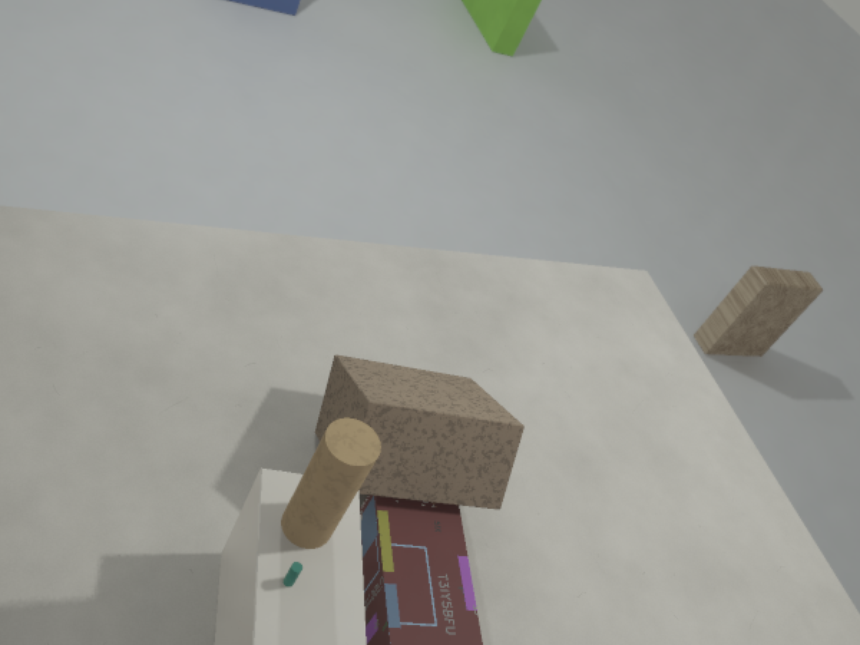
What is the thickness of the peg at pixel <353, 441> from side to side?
about 2.1 centimeters
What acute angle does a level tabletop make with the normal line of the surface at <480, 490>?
about 32°
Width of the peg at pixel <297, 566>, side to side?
about 0.4 centimeters
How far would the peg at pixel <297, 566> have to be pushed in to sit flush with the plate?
about 1.1 centimeters
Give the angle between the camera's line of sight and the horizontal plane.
about 39°
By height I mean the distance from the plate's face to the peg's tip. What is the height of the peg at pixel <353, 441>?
about 5.6 centimeters
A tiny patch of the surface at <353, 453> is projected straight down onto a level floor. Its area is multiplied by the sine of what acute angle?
about 90°
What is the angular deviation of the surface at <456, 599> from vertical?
about 90°
